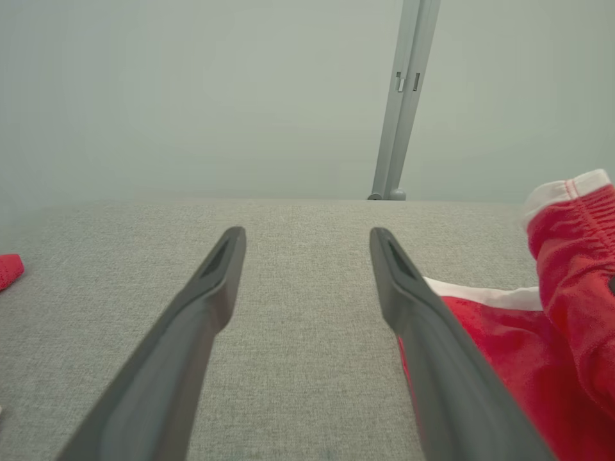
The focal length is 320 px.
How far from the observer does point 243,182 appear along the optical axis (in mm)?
698

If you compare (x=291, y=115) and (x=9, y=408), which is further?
(x=291, y=115)

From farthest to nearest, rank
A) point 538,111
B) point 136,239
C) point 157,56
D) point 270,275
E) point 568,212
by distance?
point 538,111
point 157,56
point 136,239
point 270,275
point 568,212

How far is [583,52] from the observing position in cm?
60.9

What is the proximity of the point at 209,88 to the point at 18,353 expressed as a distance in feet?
1.742

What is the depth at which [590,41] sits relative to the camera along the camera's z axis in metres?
0.600

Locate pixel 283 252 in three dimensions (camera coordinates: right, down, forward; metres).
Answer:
(-0.023, 0.021, 0.299)

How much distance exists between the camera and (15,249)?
0.964 feet

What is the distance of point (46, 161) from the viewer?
63.6cm

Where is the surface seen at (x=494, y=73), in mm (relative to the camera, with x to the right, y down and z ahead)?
(377, -317, 623)

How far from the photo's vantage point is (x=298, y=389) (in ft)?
0.623

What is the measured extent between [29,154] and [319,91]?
0.624 meters

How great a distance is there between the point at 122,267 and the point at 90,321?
2.36 inches

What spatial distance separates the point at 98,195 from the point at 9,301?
1.728ft

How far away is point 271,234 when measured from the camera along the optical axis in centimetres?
32.7

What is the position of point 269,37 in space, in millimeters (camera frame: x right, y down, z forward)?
(-69, -351, 553)

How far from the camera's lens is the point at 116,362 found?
0.196m

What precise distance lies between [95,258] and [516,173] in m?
0.848

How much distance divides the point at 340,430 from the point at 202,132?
60.3 centimetres

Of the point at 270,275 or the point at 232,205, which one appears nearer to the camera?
the point at 270,275

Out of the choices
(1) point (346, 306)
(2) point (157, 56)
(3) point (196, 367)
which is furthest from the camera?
(2) point (157, 56)

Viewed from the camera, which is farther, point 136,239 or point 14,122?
point 14,122

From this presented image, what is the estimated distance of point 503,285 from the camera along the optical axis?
278mm
